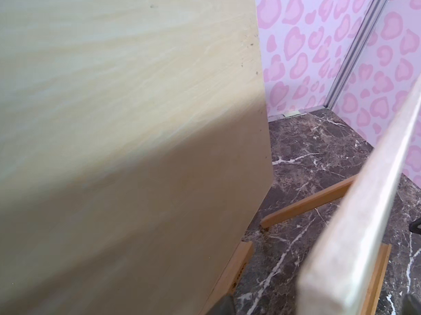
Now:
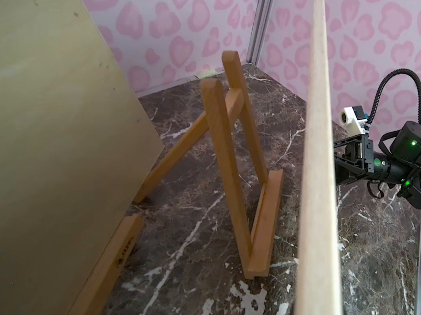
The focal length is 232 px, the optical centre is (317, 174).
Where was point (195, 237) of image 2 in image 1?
[280, 269]
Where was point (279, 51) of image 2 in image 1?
[355, 100]
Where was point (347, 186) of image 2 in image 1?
[418, 242]
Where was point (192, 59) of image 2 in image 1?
[284, 100]
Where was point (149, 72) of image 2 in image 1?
hidden
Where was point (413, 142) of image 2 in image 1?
moved
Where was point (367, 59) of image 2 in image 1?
out of view
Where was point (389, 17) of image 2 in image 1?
out of view
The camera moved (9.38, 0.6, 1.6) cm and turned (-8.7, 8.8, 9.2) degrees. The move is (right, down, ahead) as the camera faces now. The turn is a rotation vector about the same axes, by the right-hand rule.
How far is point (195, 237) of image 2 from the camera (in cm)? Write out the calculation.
Match in image 1: (280, 269)
Lens distortion: small, but non-square pixels can throw off triangulation
Estimated depth: about 36.5 cm
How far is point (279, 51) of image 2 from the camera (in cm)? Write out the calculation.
Match in image 1: (355, 100)
Lens distortion: small, but non-square pixels can throw off triangulation
Estimated depth: about 81.2 cm
